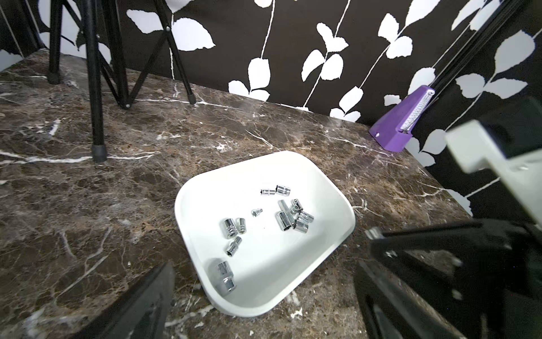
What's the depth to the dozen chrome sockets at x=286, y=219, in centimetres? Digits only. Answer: 31.1
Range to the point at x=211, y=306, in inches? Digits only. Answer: 8.4
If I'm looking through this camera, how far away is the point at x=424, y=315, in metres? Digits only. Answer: 0.062
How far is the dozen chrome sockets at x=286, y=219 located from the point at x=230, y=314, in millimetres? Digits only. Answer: 162
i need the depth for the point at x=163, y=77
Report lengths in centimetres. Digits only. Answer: 52.0
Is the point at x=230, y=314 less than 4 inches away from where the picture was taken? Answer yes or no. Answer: no
